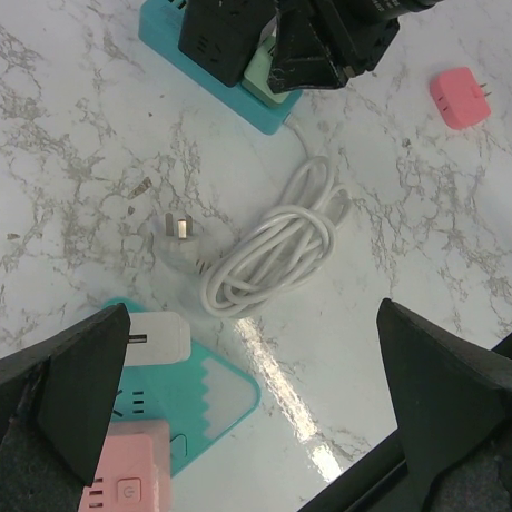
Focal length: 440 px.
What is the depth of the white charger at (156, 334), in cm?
25.7
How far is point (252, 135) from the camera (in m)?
0.416
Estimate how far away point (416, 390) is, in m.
0.114
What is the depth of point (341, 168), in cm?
43.6
